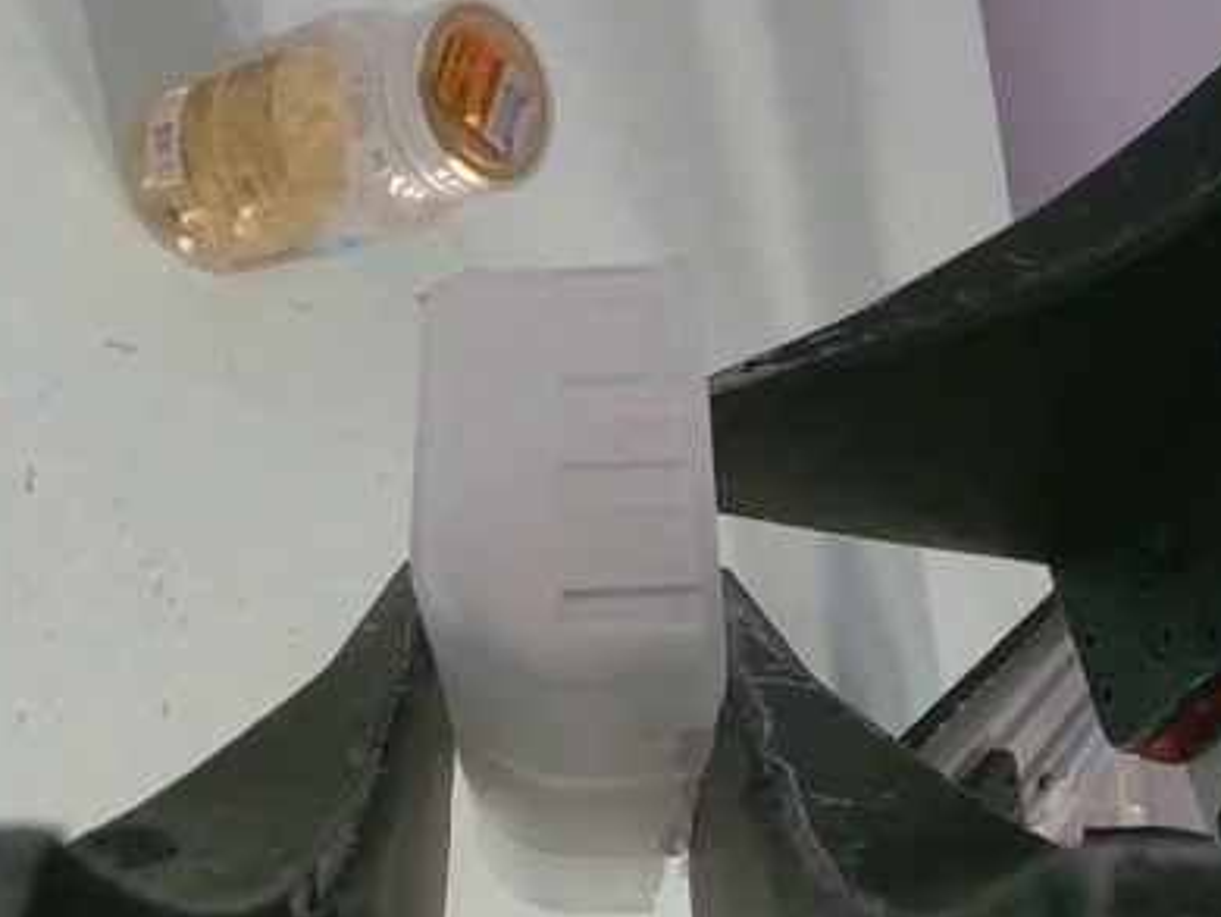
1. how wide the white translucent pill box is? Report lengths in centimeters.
2.4 cm
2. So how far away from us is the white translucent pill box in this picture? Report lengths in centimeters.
10.7 cm
